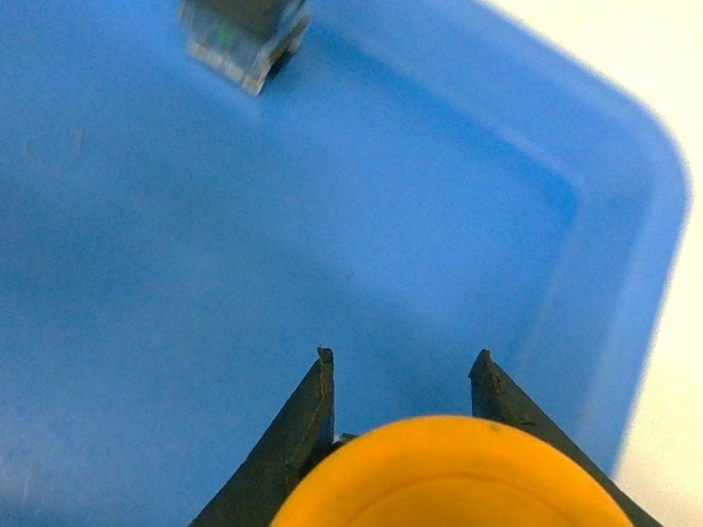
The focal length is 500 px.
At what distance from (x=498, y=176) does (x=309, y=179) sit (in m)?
0.069

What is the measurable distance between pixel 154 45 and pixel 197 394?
0.364 feet

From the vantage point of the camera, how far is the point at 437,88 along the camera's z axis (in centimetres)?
18.3

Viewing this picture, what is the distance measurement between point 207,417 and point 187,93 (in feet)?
0.327

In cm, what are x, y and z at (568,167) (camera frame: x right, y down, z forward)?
(8.1, -3.6, 18.6)

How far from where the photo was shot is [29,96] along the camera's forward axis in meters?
0.148

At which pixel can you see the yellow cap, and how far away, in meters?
(452,488), 0.061 meters

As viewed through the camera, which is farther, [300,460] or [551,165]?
[551,165]

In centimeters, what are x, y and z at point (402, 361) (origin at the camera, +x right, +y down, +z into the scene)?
(1.5, 2.9, 14.7)

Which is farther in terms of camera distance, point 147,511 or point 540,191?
point 540,191

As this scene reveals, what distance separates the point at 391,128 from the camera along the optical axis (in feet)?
0.569

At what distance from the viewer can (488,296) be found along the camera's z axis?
0.531 feet

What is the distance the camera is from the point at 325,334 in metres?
0.144

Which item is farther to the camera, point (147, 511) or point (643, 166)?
point (643, 166)

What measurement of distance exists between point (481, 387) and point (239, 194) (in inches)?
3.71

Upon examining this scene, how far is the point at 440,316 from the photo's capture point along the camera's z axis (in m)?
0.155

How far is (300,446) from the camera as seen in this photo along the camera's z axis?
0.073 meters

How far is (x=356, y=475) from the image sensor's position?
0.061 metres
